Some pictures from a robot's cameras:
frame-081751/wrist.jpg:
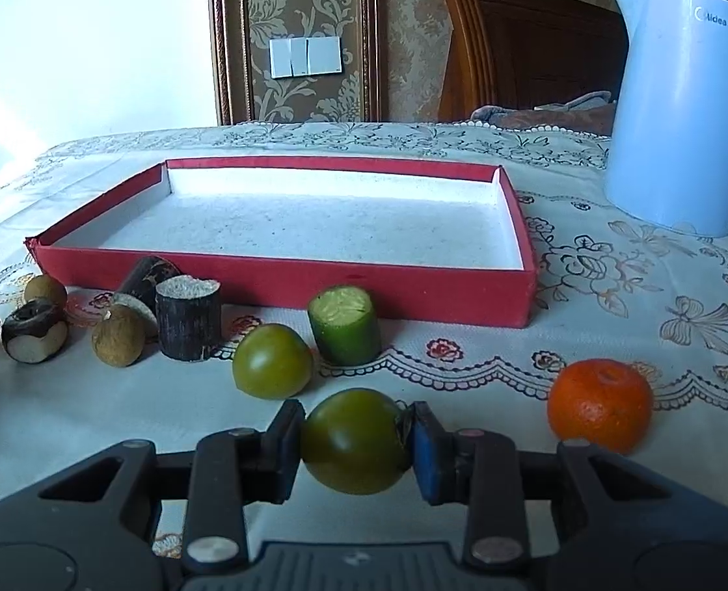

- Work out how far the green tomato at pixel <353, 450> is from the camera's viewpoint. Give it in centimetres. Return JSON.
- {"estimate_cm": 12.0}
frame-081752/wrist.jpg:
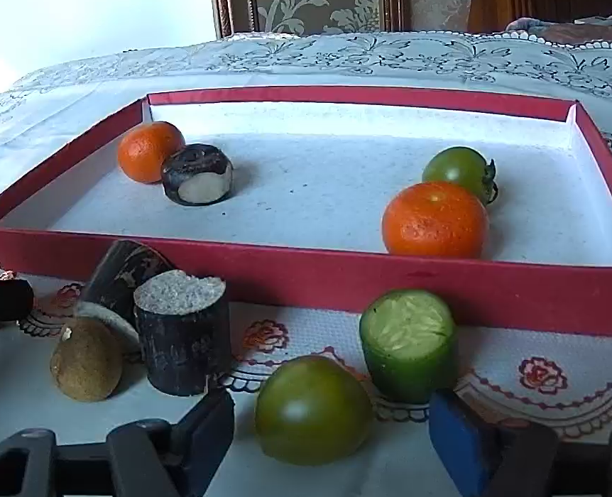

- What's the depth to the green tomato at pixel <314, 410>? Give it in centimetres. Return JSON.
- {"estimate_cm": 14.1}
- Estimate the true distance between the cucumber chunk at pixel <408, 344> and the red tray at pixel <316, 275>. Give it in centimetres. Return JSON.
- {"estimate_cm": 5.2}
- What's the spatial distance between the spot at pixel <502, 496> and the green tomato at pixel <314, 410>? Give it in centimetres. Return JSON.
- {"estimate_cm": 8.0}
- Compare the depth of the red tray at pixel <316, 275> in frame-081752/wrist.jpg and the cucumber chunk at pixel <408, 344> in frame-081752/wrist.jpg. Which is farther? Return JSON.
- {"estimate": "red tray"}
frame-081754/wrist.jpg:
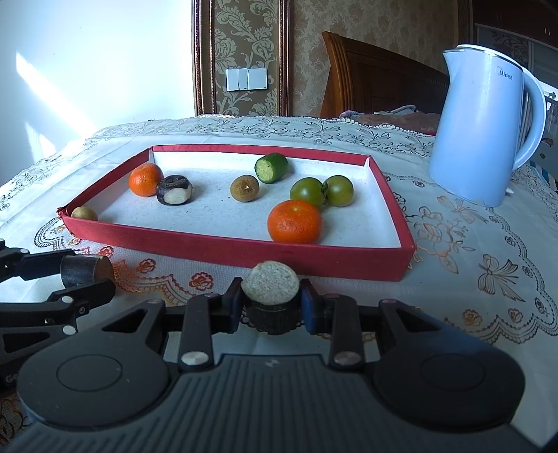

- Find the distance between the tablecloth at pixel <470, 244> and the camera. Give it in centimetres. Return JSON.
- {"estimate_cm": 21.4}
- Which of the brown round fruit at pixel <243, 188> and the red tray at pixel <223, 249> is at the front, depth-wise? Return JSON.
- {"estimate": "red tray"}
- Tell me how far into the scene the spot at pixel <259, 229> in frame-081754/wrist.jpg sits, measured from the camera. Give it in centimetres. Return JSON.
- {"estimate_cm": 23.6}
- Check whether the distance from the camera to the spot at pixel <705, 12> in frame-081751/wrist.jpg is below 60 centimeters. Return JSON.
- {"estimate": true}
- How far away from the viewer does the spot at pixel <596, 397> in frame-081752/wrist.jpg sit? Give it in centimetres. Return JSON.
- {"estimate_cm": 15.8}
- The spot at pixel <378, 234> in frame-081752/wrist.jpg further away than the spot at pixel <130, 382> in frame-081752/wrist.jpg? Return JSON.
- {"estimate": true}
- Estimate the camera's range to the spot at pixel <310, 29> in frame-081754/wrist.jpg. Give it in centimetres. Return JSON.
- {"estimate_cm": 97.3}
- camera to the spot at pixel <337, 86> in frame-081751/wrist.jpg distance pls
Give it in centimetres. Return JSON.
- {"estimate_cm": 108.7}
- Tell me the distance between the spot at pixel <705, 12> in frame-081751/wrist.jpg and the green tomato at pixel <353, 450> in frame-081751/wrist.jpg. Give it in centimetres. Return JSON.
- {"estimate_cm": 43.5}
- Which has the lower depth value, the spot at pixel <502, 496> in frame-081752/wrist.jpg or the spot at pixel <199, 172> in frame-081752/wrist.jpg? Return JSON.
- {"estimate": "spot at pixel <502, 496> in frame-081752/wrist.jpg"}
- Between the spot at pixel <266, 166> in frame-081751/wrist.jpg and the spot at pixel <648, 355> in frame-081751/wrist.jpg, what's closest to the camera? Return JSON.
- {"estimate": "spot at pixel <648, 355> in frame-081751/wrist.jpg"}
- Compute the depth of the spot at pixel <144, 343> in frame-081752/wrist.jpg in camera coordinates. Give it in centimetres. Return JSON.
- {"estimate_cm": 17.7}
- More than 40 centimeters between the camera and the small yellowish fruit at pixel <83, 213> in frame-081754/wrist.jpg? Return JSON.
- {"estimate": false}
